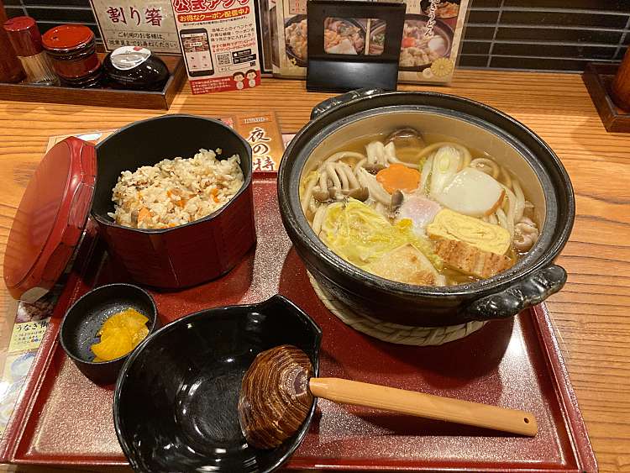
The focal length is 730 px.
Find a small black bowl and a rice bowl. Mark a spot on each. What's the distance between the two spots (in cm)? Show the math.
Small black bowl: at (93, 322), depth: about 54.2 cm
Rice bowl: at (175, 191), depth: about 57.8 cm
Gap in the image plane: about 11.4 cm
Depth gap = 57.8 - 54.2 = 3.6 cm
Distance = sqrt(gap in the image plane^2 + depth gap^2) = sqrt(11.4^2 + 3.6^2) = 12.0 cm
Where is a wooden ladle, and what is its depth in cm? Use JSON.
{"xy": [296, 391], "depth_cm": 47.3}
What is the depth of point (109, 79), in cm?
74.9
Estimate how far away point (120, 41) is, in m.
0.771
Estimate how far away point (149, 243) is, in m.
0.518
